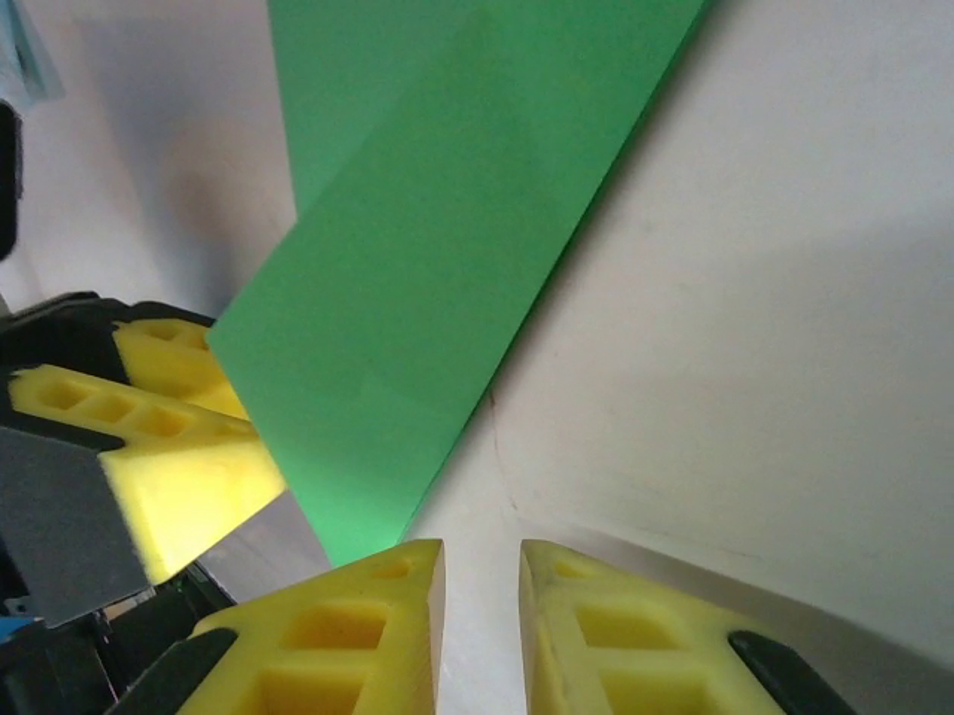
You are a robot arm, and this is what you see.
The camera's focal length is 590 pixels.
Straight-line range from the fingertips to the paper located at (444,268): 5 centimeters.
